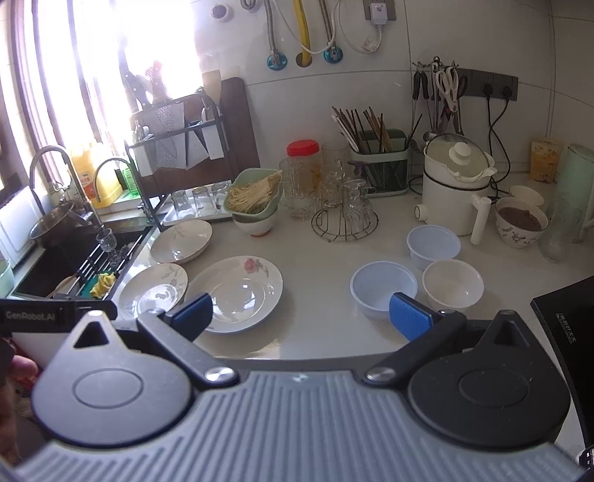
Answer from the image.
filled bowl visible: yes
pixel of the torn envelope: not in this picture
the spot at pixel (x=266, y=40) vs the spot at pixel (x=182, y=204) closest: the spot at pixel (x=266, y=40)
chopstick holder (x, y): (x=379, y=163)
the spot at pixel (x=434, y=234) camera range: 54.9 centimetres
